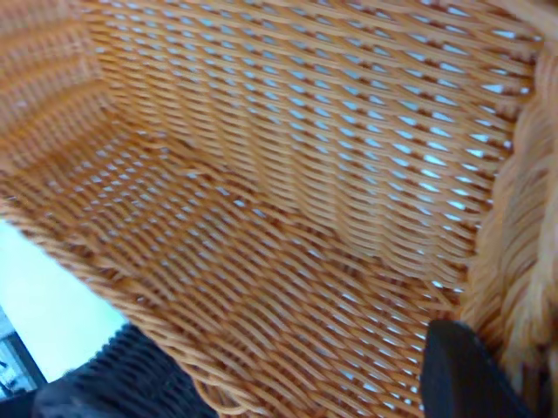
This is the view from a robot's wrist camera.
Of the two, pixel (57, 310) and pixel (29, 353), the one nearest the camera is pixel (57, 310).
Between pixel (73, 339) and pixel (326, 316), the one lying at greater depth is pixel (73, 339).
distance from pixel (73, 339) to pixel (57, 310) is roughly 4.4 cm
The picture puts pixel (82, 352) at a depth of 70.5 cm.
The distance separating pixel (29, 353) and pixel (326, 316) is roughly 76.3 cm.
